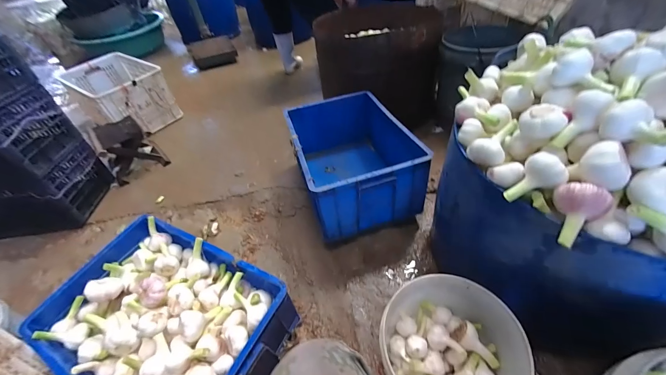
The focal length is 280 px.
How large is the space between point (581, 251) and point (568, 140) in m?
0.171

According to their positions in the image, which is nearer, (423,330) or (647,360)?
(647,360)

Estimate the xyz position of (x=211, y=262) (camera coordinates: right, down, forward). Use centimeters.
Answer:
(-33.7, 20.7, 78.5)

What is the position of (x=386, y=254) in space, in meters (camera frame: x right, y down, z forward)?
(0.166, 0.207, 0.879)

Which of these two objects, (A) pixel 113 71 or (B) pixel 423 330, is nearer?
(B) pixel 423 330

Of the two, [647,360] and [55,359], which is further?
[55,359]

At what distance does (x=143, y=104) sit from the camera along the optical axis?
5.044 feet

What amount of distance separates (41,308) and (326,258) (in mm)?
719

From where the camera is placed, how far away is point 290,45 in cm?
189.0

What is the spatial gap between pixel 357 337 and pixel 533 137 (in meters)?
0.604

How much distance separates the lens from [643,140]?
1.209 ft

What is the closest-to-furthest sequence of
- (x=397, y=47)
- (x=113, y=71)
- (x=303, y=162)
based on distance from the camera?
(x=303, y=162) < (x=397, y=47) < (x=113, y=71)

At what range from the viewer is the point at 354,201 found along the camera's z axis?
795 millimetres

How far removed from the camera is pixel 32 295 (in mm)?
1011

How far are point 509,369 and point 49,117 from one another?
63.35 inches

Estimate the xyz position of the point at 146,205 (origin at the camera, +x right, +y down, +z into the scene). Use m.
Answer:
(-0.763, 0.074, 1.164)

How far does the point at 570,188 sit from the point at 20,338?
1.116 meters

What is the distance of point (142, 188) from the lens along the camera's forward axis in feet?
4.196

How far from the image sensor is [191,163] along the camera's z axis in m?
1.349

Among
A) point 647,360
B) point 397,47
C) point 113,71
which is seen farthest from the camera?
point 113,71

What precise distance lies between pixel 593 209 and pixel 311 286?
69.0cm

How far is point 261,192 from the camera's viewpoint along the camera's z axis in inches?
44.35

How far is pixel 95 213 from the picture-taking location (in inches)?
45.86
